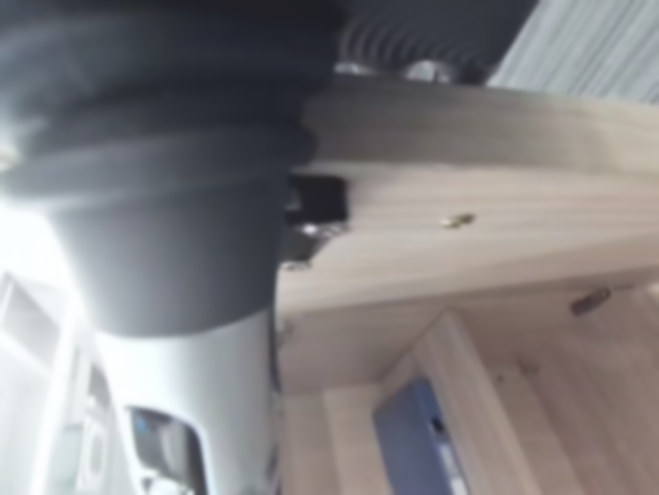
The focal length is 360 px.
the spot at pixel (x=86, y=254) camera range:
69 millimetres.
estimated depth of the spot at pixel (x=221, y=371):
99 millimetres.
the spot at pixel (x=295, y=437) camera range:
680 millimetres.
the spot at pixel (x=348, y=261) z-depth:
171 millimetres.
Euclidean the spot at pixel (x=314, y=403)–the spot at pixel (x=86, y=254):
732 millimetres.
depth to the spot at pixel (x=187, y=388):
96 millimetres.
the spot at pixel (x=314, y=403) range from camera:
727 millimetres.
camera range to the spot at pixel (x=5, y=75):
51 millimetres.
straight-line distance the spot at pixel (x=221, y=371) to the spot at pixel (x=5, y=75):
79 millimetres.
